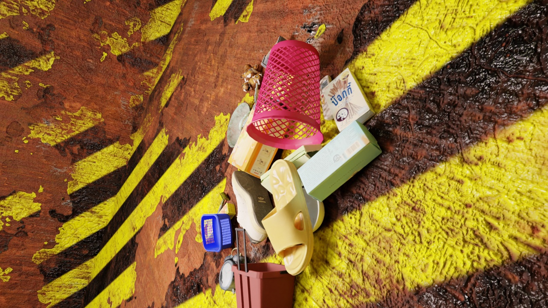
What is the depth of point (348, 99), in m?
0.867
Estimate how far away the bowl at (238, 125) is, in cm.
131.1
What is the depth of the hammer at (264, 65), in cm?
112.5
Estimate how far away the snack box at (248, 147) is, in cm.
111.1
